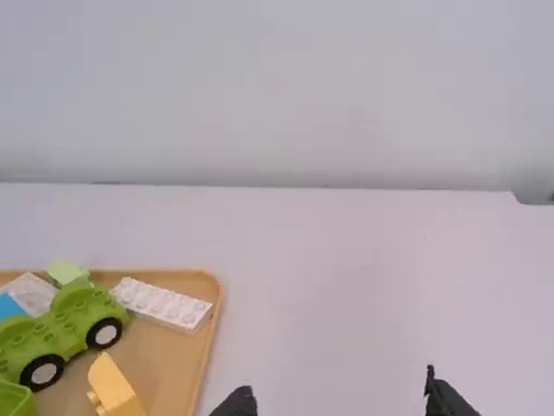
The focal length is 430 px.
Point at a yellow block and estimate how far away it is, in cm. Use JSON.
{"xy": [116, 395], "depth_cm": 28.3}
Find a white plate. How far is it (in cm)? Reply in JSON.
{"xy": [164, 303], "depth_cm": 37.7}
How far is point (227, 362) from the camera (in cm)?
34.5
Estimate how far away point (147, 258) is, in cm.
44.1
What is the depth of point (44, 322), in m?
0.341
